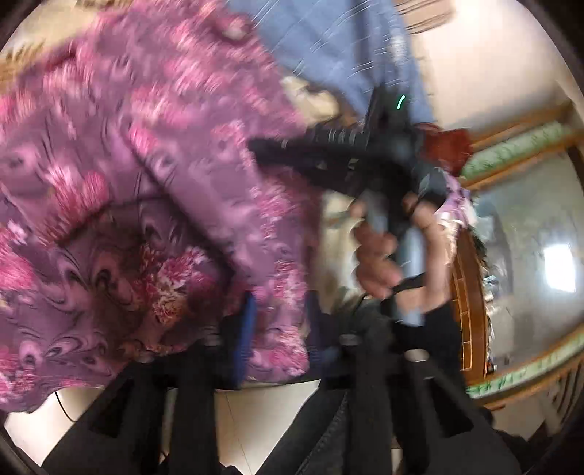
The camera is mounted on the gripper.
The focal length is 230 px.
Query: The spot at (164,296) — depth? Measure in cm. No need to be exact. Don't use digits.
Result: Fifteen centimetres
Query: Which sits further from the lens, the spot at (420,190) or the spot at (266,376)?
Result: The spot at (266,376)
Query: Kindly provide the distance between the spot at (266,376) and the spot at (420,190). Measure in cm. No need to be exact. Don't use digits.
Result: Twenty centimetres
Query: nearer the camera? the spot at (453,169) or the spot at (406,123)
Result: The spot at (406,123)
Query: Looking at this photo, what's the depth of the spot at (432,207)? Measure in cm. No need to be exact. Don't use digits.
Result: Fourteen centimetres
